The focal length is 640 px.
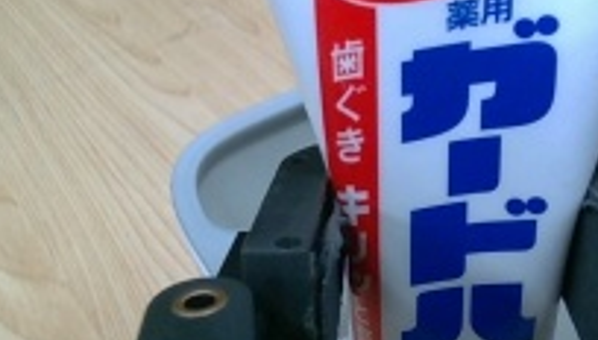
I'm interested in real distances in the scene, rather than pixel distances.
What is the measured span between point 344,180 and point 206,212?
7.5cm

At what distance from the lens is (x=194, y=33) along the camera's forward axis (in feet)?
1.249

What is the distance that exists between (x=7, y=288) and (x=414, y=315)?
0.231 meters

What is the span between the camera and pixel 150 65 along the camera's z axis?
363mm

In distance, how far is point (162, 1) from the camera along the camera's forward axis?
0.402 meters

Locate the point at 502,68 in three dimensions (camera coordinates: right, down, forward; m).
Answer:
(0.023, -0.011, 0.068)

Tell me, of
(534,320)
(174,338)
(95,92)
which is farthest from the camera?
(95,92)

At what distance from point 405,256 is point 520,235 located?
0.59 inches

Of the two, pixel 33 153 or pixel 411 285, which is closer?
pixel 411 285

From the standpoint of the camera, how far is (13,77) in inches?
14.23

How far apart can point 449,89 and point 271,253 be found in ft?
0.090

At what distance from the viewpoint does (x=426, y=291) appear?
8.5 cm

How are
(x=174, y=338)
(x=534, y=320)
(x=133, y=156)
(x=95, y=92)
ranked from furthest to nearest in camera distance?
1. (x=95, y=92)
2. (x=133, y=156)
3. (x=534, y=320)
4. (x=174, y=338)

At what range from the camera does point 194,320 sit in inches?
2.67

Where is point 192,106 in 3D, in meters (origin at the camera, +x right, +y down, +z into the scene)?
(-0.054, -0.033, 0.340)

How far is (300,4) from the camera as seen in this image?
69 millimetres

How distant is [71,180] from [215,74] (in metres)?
0.092

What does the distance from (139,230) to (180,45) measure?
12.8cm

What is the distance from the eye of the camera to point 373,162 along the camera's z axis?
7.6cm

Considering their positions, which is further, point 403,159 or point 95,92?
point 95,92

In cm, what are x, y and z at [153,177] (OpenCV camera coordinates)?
(-6.6, 0.3, 31.0)

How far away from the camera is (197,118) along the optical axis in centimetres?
33.4
